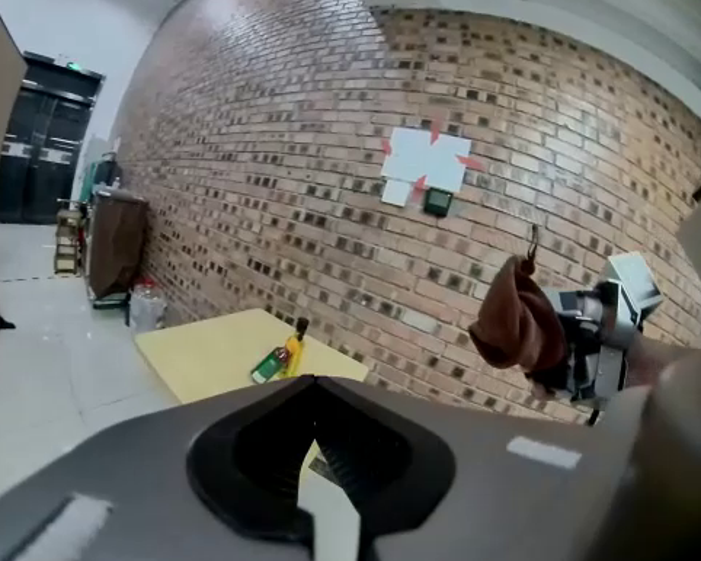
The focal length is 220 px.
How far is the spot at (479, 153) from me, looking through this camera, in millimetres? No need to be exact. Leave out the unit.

701

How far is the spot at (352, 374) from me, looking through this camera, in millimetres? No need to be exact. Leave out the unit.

806

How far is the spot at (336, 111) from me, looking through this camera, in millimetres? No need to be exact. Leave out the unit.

857

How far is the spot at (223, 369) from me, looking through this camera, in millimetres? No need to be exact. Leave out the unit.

549

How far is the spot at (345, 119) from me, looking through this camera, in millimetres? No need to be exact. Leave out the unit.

849

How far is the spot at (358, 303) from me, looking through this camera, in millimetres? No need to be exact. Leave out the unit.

895

